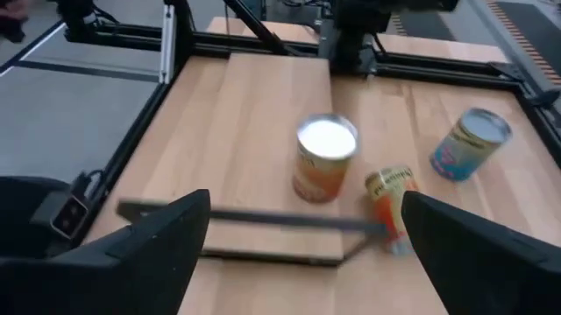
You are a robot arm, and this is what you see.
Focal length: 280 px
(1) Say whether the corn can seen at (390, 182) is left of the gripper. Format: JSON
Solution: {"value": false}
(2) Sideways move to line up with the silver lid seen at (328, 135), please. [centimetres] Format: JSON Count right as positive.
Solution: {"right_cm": 4}
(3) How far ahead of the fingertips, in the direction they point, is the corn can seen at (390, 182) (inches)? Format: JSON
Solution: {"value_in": 9}
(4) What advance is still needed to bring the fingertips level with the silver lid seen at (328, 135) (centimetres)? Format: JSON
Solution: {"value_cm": 20}
